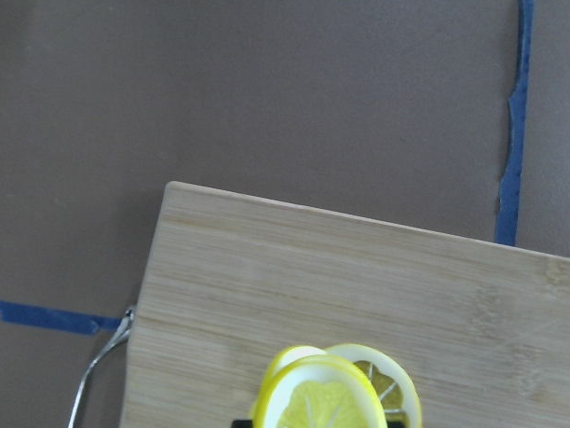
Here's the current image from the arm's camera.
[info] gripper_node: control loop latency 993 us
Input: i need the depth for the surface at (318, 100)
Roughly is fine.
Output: The estimated depth of the surface at (318, 100) from the camera is 23 cm.
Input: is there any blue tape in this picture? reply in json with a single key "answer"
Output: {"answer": "yes"}
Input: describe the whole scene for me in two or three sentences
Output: a light wooden board sits on a dull grey-brown surface, with yellow lemon-like slices bunched together at the bottom of the view. strips of blue tape run along the surface at the left and upper right. a shiny metal object pokes out beside the board's left edge.
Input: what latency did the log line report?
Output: 993 us
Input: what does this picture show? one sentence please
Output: it's a view from above of yellow citrus slices on a wooden board, which rests on a grey-brown surface marked with blue tape.
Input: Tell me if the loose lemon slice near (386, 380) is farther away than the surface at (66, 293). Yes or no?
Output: No.
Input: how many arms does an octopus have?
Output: an octopus has eight arms.
